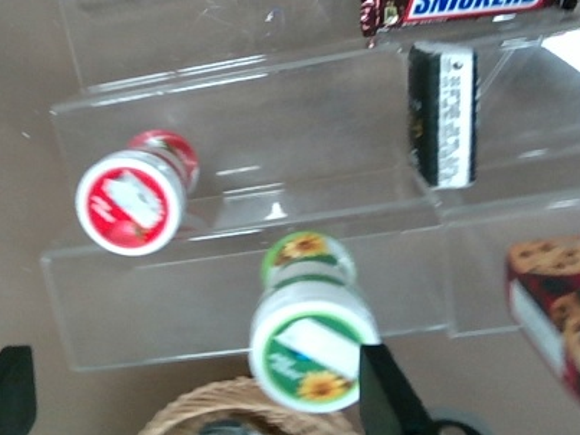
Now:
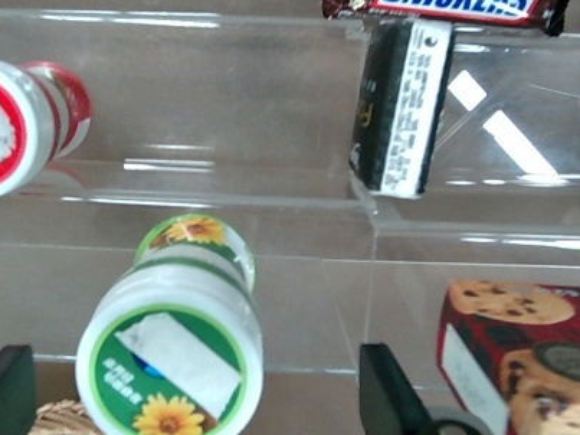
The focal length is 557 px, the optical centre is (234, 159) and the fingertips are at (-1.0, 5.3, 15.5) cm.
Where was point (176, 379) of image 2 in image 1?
[320, 359]
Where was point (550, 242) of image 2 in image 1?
out of view
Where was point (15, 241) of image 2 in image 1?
[169, 275]
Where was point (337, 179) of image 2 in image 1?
[403, 175]
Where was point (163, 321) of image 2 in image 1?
[304, 323]
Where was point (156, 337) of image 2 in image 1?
[301, 335]
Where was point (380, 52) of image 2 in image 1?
[418, 77]
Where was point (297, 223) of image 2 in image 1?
[378, 224]
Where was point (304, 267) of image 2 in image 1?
[391, 255]
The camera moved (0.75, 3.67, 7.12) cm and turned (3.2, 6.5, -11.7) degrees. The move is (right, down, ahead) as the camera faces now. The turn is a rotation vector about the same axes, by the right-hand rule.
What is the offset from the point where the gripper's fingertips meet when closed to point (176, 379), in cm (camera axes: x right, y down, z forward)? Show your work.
Match in image 1: (320, 359)
Lens distortion: small
Without the rotation = (320, 359) rotated by (-3.2, -6.5, 11.7) degrees = (212, 400)
Parallax in x = 212 - 176 = 36 px
Pixels from centre = 212 - 234 = -22 px
Depth = (focal length * move right - pixels from centre * move ahead) / parallax = (557 * 0.75 - (-22) * 7.12) / 36 = (417.75 - (-156.64)) / 36 = 574.39 / 36 = 16.0 cm
Right of the camera = (x - centre x) * depth / focal length = (176 - 234) * 16.0 / 557 = -1.7 cm
Down from the camera = (y - centre y) * depth / focal length = (379 - 159) * 16.0 / 557 = 6.3 cm
From the fingertips = (right, down, depth) - fingertips = (-1.7, 6.3, 16.0) - (-1.0, 5.3, 15.5) = (-0.7, 1.0, 0.5) cm
Between the fingers? maybe
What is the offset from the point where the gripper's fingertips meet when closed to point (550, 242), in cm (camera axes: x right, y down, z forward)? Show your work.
Match in image 1: out of view, so can't triangulate
Depth: about 23.4 cm
Right of the camera = (x - centre x) * depth / focal length = (550 - 234) * 23.4 / 557 = 13.3 cm
Down from the camera = (y - centre y) * depth / focal length = (242 - 159) * 23.4 / 557 = 3.5 cm
From the fingertips = (right, down, depth) - fingertips = (13.3, 3.5, 23.4) - (-1.0, 5.3, 15.5) = (14.3, -1.8, 7.9) cm
Between the fingers? no
